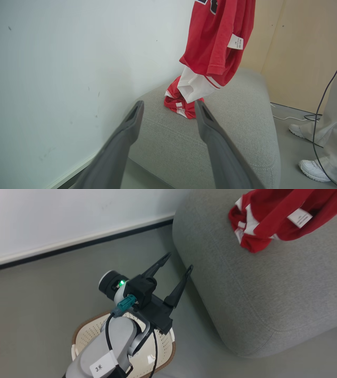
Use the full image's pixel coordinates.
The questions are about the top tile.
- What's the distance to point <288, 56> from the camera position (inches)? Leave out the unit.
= 44.4
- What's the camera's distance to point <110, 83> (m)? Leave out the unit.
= 0.548
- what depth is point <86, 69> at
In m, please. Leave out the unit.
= 0.447
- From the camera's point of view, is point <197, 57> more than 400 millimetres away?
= nope
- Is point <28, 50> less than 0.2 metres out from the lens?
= nope
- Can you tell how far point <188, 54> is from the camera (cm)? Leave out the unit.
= 28.0
